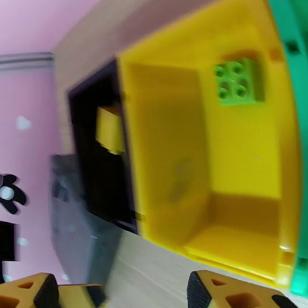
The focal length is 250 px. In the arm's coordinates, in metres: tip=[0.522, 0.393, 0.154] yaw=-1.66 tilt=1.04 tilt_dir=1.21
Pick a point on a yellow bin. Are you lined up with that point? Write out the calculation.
Yellow bin: pixel (240, 253)
Where the gripper would land if lowered straight down: (274, 203)
Offset right in the image: about -0.006 m
Offset up in the image: about -0.035 m
Image right, in the arm's axes = (cos(yaw), sin(yaw)) = (cos(-1.66), sin(-1.66)) = (-0.089, -0.996)
Image up, in the arm's axes = (-sin(yaw), cos(yaw)) = (0.996, -0.089)
Move = offset right * image right + offset up * image up = -0.006 * (-0.089, -0.996) + (-0.035) * (0.996, -0.089) = (-0.034, 0.009) m
Goal = tip + move = (0.522, 0.393) + (-0.034, 0.009) = (0.488, 0.402) m
Distance to move = sqrt((-0.034)^2 + 0.009^2) = 0.035 m
Lined up (within 0.02 m)? 0.035 >= 0.02, so no
